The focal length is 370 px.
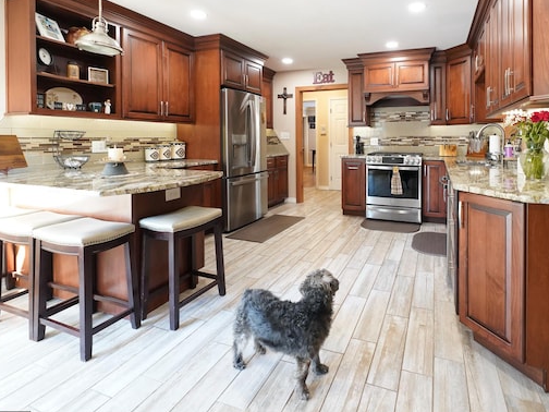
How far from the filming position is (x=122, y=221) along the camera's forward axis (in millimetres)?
2340

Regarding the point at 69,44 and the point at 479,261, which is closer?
the point at 479,261

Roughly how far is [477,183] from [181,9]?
3158 mm

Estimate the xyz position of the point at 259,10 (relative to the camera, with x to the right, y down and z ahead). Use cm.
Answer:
(-14, -191, 361)

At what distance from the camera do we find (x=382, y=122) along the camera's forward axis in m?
5.83

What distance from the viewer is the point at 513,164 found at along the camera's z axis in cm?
320

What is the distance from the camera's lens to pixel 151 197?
2.44 metres

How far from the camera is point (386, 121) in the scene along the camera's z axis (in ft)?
19.0

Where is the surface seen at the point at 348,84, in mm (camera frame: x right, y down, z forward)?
(1188, -1949, 5810)

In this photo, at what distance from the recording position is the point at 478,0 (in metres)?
3.18

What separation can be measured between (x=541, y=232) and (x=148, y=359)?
1.97 meters

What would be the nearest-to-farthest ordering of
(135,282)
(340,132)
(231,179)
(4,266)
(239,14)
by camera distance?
(135,282) → (4,266) → (239,14) → (231,179) → (340,132)

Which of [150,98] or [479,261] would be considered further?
[150,98]

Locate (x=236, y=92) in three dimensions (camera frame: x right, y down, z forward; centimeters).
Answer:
(-46, -142, 464)

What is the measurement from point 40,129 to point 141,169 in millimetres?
955

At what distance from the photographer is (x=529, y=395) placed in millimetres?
1531

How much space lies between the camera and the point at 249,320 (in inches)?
68.2

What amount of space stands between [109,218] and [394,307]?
6.41 feet

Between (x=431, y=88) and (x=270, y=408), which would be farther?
(x=431, y=88)

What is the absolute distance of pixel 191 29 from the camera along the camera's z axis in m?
4.26

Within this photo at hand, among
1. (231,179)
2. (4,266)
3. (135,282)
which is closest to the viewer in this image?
(135,282)

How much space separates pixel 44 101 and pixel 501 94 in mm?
3623

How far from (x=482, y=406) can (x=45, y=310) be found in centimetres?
227
